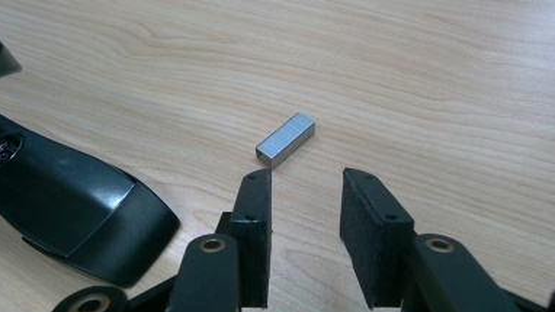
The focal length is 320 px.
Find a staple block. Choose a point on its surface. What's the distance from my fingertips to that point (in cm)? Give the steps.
Where the fingertips would meet: at (306, 192), depth ≈ 11.2 cm
Staple block: at (285, 138), depth ≈ 16.9 cm
Ahead = object depth − fingertip depth = 16.9 − 11.2 = 5.7 cm
Right of the fingertips ≈ -0.7 cm
Down from the fingertips ≈ -2.5 cm
Total distance = √(ahead² + right² + down²) = √(5.7² + (-0.7)² + (-2.5)²) = 6.3 cm
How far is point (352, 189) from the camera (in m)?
0.089
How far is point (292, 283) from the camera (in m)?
0.135
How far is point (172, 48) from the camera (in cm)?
24.0
